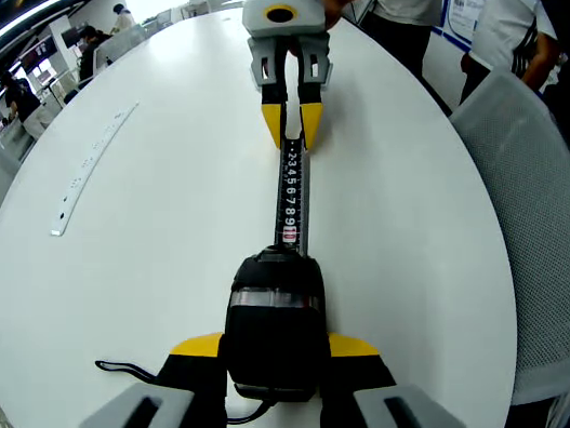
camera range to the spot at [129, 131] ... 30.0cm
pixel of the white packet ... not found
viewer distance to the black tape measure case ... 7.6cm
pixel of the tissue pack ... not in view
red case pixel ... red case not visible
